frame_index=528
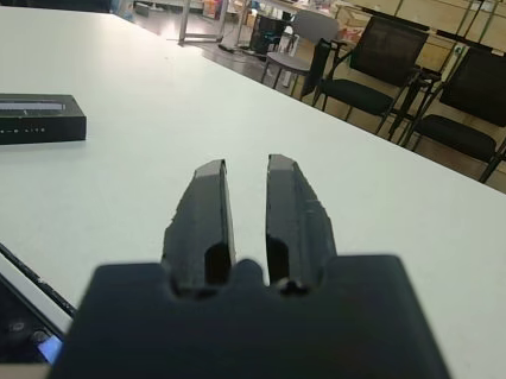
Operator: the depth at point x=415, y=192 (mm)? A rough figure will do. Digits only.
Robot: 454
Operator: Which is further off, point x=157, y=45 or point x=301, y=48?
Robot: point x=301, y=48
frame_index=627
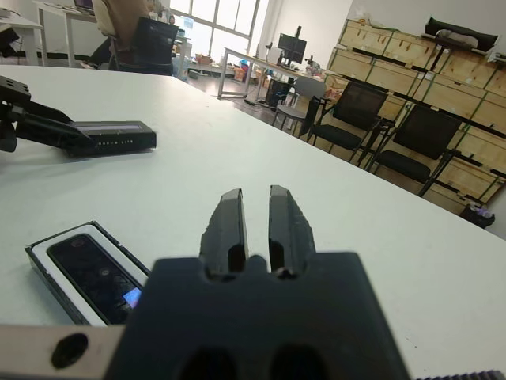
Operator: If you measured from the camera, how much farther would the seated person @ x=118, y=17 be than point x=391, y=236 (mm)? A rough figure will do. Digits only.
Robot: 1355
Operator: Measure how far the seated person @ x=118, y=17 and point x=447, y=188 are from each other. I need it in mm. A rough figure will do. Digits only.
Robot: 3329
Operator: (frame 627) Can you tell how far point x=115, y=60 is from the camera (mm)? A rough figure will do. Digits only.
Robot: 1871
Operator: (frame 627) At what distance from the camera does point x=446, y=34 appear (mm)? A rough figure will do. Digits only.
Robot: 2275
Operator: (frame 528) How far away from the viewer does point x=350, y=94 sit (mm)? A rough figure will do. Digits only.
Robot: 2487
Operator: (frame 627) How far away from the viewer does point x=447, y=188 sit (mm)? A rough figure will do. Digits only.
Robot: 2419
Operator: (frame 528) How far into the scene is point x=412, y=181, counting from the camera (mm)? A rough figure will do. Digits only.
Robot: 479
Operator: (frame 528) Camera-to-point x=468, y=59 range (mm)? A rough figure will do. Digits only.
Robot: 2384
